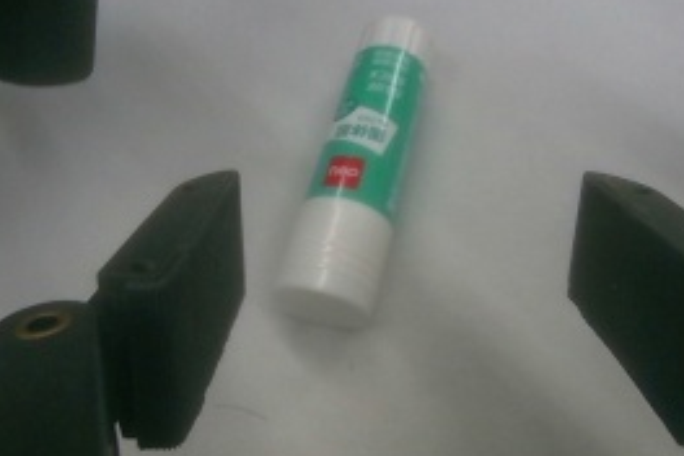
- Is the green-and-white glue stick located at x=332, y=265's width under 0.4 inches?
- No
